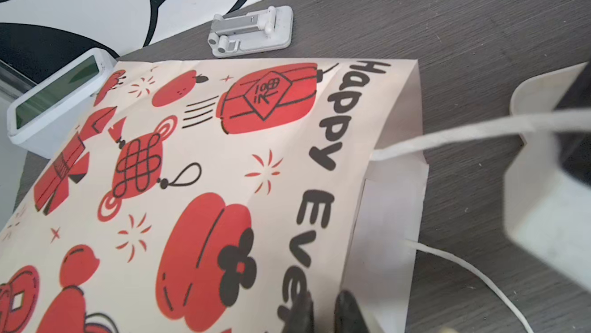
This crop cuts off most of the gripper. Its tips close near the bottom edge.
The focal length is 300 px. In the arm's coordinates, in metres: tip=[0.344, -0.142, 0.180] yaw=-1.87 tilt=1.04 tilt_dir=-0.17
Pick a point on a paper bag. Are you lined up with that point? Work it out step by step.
Paper bag: pixel (118, 312)
Spot straight below the gripper: (318, 313)
Offset right in the picture ≈ -0.104 m
Offset up in the picture ≈ 0.005 m
Picture right, in the arm's axes = (cos(yaw), sin(yaw)) = (cos(-1.87), sin(-1.87)) = (-0.295, -0.956)
Picture up, in the arm's axes = (-sin(yaw), cos(yaw)) = (0.956, -0.295)
Move = offset right × picture right + offset up × picture up = -0.104 × (-0.295, -0.956) + 0.005 × (0.956, -0.295) = (0.035, 0.098) m
Goal = tip + move = (0.344, -0.142) + (0.035, 0.098) = (0.379, -0.044) m
Distance to move = √(0.035² + 0.098²) = 0.104 m
Lined up (within 0.02 m)? 0.104 ≥ 0.02, so no
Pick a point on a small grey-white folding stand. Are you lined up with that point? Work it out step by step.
Small grey-white folding stand: pixel (258, 32)
Spot straight below the gripper: (318, 313)
Offset right in the picture ≈ -0.105 m
Offset up in the picture ≈ 0.310 m
Picture right, in the arm's axes = (cos(yaw), sin(yaw)) = (cos(-1.87), sin(-1.87)) = (-0.295, -0.956)
Picture up, in the arm's axes = (-sin(yaw), cos(yaw)) = (0.956, -0.295)
Move = offset right × picture right + offset up × picture up = -0.105 × (-0.295, -0.956) + 0.310 × (0.956, -0.295) = (0.327, 0.009) m
Goal = tip + move = (0.344, -0.142) + (0.327, 0.009) = (0.671, -0.133) m
Distance to move = √(0.327² + 0.009²) = 0.327 m
Lined up (within 0.02 m)? 0.327 ≥ 0.02, so no
